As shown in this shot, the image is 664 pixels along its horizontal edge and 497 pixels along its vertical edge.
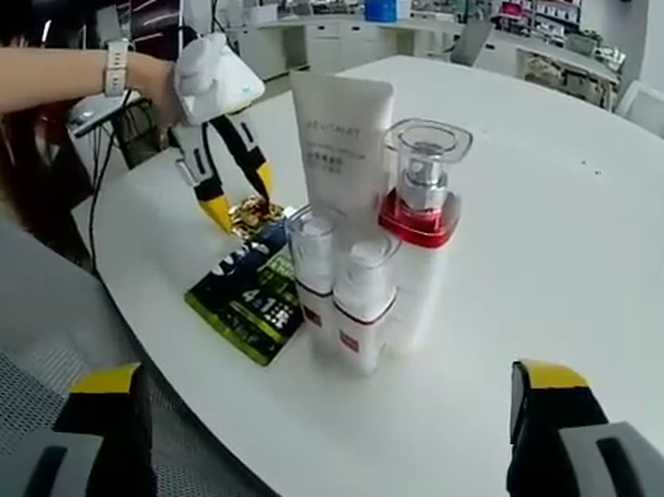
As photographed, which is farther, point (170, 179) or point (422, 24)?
point (422, 24)

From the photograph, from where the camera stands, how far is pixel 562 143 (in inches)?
18.04

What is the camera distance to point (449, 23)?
7.685ft

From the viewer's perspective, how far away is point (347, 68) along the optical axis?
2.505 m

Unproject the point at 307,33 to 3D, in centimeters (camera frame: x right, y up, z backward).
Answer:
(-23.0, 204.1, -252.2)

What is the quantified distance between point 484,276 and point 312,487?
0.225 meters

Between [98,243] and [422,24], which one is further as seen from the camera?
[422,24]

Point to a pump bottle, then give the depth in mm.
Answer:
(422, 228), 145 mm

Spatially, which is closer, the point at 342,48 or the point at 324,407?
the point at 324,407

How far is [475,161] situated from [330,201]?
13.12 inches

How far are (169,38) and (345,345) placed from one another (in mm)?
624

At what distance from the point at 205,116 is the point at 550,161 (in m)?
0.495

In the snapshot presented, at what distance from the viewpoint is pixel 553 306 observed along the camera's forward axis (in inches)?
9.20

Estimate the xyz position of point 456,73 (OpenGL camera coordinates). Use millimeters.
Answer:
(385, 529, -807)

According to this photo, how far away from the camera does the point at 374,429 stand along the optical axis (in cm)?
18.6

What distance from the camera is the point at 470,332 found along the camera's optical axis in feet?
0.756

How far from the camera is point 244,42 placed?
115.21 inches

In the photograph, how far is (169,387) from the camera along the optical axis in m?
0.212
